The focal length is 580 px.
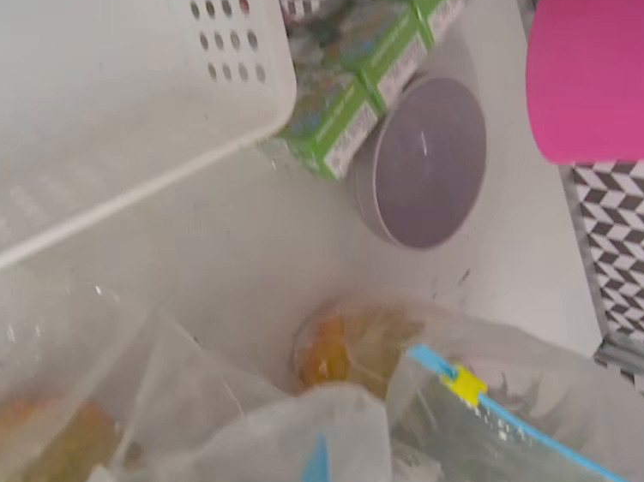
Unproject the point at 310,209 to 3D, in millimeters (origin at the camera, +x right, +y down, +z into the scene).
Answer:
(-9, -20, 432)

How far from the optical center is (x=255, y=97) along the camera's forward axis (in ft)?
0.982

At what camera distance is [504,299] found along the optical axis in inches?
24.62

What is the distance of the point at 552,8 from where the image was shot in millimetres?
258

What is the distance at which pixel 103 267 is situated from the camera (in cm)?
34.2

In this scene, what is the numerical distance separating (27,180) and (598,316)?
73.3 centimetres

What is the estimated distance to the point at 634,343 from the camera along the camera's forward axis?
2.566 feet

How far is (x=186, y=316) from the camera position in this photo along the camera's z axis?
38.2 centimetres

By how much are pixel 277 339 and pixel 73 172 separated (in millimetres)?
207

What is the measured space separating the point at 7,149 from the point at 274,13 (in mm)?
153

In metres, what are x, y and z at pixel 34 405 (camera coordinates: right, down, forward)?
(-0.168, 0.091, 0.321)

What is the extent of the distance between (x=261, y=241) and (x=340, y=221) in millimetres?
72

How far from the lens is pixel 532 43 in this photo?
267mm

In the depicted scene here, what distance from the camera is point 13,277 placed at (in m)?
0.311

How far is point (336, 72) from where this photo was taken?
1.118 ft

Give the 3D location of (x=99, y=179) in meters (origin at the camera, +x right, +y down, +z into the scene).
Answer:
(-0.105, -0.026, 0.266)

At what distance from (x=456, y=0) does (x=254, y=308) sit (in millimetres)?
232

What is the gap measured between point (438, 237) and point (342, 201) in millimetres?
76
